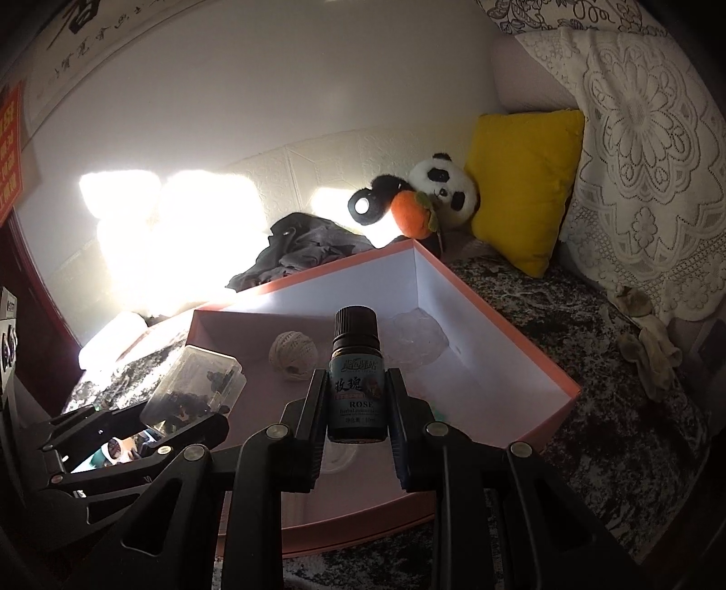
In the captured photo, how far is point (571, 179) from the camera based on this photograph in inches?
14.08

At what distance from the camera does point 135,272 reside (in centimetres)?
62.1

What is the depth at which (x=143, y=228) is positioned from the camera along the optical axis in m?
0.570

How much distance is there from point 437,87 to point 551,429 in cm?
77.3

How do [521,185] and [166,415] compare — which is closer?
[166,415]

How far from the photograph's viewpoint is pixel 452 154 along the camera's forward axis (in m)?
0.653

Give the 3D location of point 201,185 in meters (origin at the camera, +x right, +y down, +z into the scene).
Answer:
(-0.386, -0.304, 0.566)

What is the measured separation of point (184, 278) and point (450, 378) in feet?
2.359

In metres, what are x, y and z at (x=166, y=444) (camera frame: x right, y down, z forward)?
(-0.092, 0.065, 0.099)

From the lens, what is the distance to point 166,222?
0.584 meters

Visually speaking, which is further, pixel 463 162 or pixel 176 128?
pixel 463 162

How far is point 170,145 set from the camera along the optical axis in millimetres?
484

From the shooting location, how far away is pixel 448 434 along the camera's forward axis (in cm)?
7.4

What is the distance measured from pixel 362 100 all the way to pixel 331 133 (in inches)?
4.71

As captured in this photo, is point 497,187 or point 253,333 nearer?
point 253,333

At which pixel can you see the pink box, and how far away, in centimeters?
[484, 340], 26.6 centimeters

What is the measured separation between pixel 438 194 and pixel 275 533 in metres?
0.585

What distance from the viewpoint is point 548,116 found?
34.8cm

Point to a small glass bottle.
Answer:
(356, 386)
